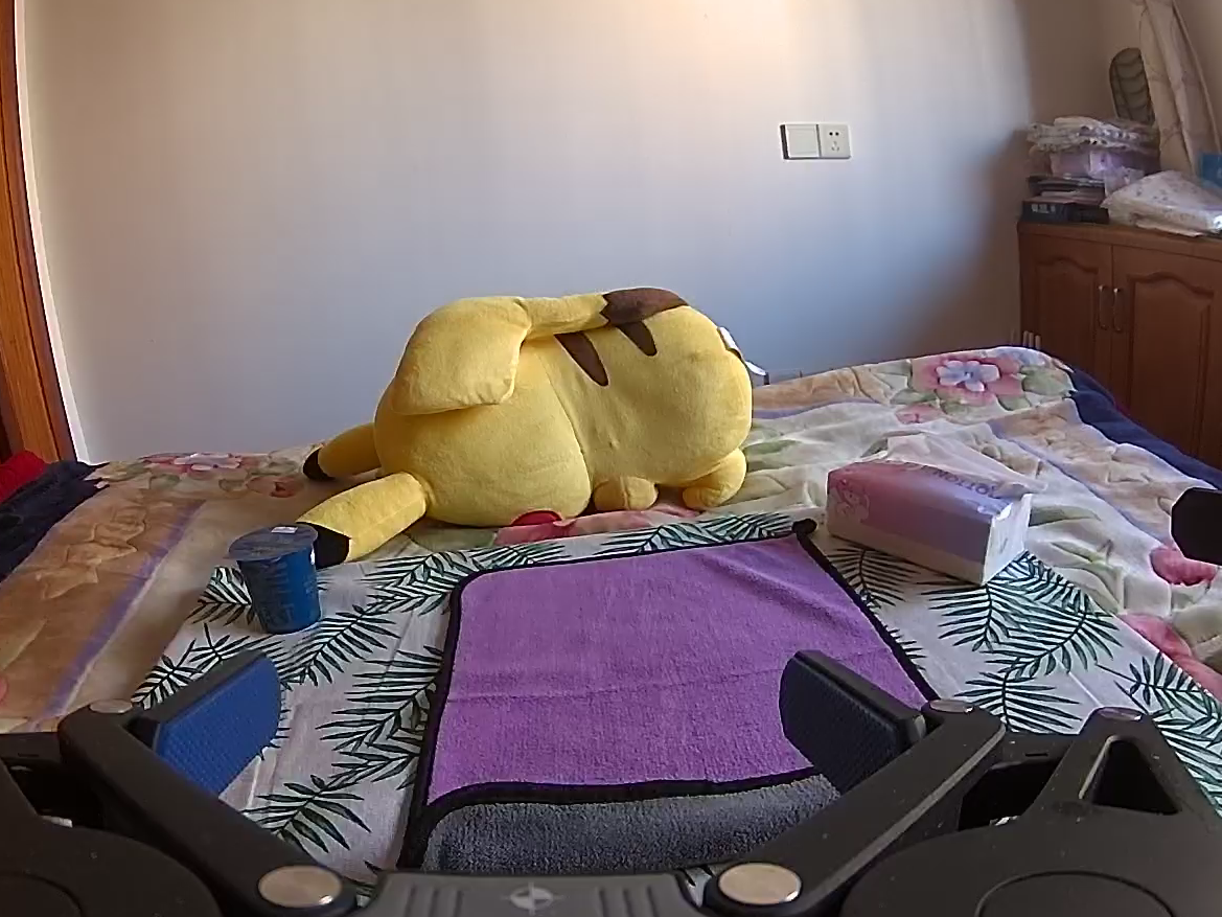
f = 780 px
**Someone meant to say 'the left one' of the tissue pack and the blue cup, as the camera sees them, but said 'the right one' by mistake. Which did they intend, the tissue pack or the blue cup?**
the blue cup

**If someone denied that the yellow plush toy is nearer the camera than the grey underside, would they be right or wrong?**
right

**Sorting the yellow plush toy and the blue cup by pixel x in ascending order, which comes first, the blue cup or the yellow plush toy?**
the blue cup

**If one were laid flat on top of the other, which could end up completely hidden from above, the tissue pack or the yellow plush toy?**
the tissue pack

**If the arm picks up the tissue pack and sets it down on the yellow plush toy, is its sideways motion in the image rightward?**
no

**When handing tools across in bottom-to-top image order, which of the grey underside or the tissue pack passes over last?**
the tissue pack

